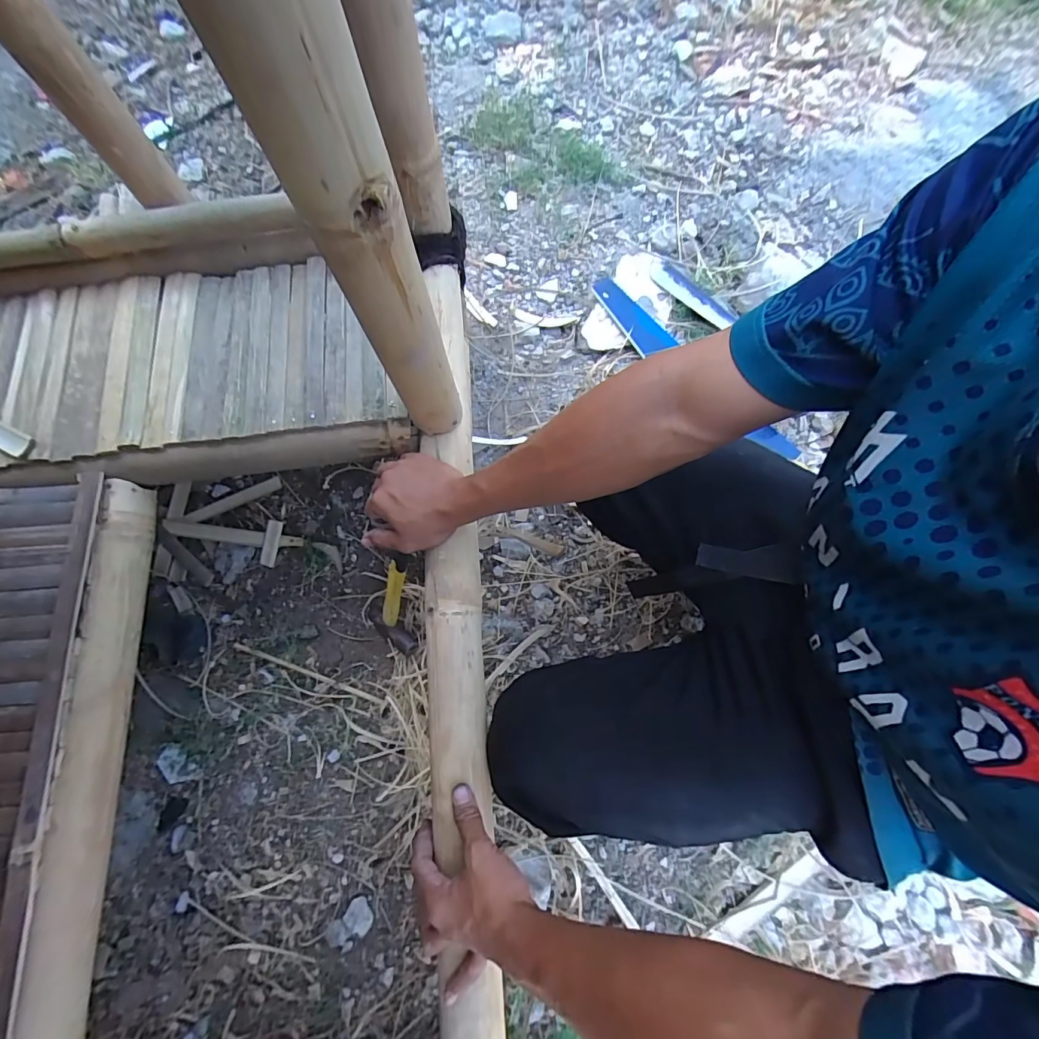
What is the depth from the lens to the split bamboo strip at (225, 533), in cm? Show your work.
Edges: (162, 525), (303, 546)
Real size across the view ~ 23.7 cm
Size in the image = sqrt((303 - 162)**2 + (546 - 525)**2) = 143 px
Focal length ~ 460 px
Depth = focal length * real size / size in the image = 460 * 23.7 / 143 = 76.2 cm
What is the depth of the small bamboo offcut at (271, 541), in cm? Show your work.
Edges: (276, 520), (266, 567)
Real size across the view ~ 8.0 cm
Size in the image = sqrt((276 - 266)**2 + (567 - 520)**2) = 48 px
Depth = focal length * real size / size in the image = 460 * 8.0 / 48 = 76.7 cm
